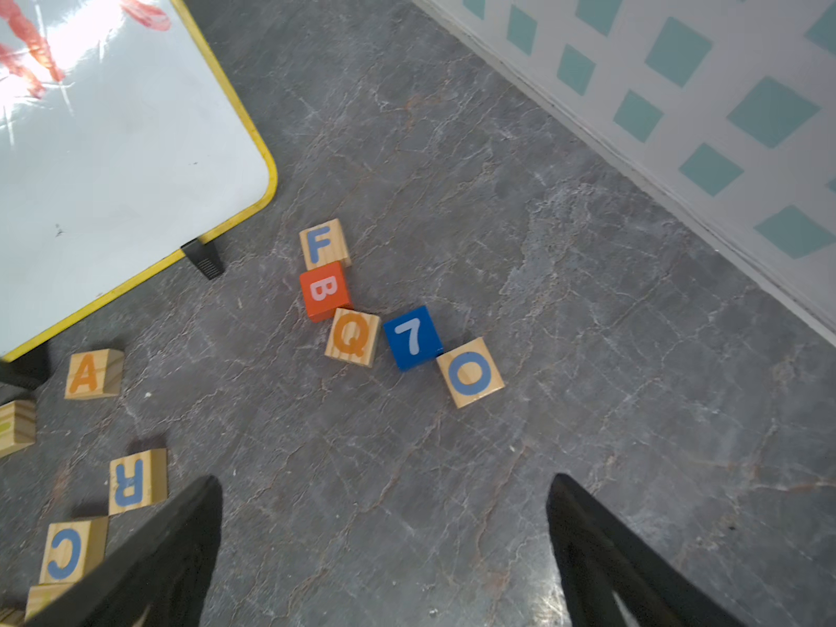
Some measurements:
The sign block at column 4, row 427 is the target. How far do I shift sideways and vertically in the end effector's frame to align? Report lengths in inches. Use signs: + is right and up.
(-10.5, -3.7)
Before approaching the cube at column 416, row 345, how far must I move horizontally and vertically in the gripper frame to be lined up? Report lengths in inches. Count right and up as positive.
(0.7, -1.2)
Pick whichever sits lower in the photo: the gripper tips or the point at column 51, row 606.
the point at column 51, row 606
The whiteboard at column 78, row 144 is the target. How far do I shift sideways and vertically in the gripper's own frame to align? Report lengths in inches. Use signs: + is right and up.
(-7.4, 2.9)
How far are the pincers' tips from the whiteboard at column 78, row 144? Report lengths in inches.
10.3
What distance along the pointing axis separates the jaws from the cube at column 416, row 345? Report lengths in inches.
4.8
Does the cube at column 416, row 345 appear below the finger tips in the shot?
no
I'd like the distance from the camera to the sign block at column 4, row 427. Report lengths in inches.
9.7
